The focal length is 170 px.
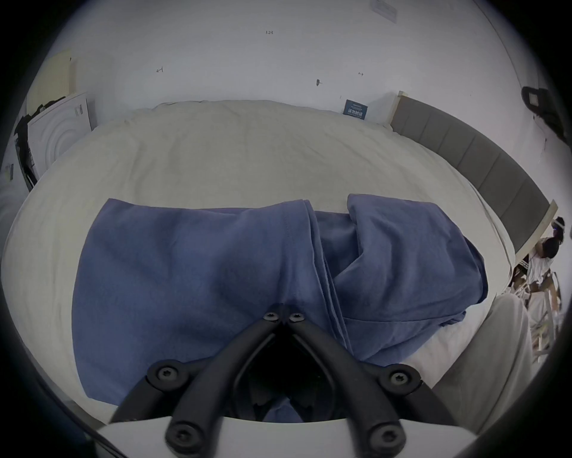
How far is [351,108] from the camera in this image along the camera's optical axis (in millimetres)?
909

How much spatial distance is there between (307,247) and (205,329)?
0.289 feet

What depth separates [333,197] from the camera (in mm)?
214

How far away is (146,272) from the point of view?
9.2cm

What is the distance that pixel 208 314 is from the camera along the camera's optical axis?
0.09m

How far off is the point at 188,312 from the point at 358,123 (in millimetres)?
907

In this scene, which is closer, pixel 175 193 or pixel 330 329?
pixel 330 329

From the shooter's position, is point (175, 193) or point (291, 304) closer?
point (291, 304)

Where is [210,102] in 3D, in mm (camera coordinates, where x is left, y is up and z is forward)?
(376, 632, 634)

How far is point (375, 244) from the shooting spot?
0.410ft

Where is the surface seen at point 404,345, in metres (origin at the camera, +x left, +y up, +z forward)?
(-0.106, -0.103, 0.105)

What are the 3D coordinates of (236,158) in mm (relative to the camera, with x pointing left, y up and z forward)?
(75, 109, 236)

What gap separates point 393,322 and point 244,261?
0.13m

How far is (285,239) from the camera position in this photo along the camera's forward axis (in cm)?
12.0

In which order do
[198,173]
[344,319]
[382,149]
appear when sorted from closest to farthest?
[344,319] < [198,173] < [382,149]

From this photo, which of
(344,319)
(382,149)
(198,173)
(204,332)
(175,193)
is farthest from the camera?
(382,149)

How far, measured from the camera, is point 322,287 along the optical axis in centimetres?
10.7

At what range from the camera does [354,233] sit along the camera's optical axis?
142 millimetres

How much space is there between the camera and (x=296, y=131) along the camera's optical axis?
1.202 feet

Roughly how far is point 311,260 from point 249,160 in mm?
190

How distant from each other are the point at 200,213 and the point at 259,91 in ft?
3.40

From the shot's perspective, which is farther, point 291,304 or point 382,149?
point 382,149

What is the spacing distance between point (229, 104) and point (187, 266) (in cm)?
77.6
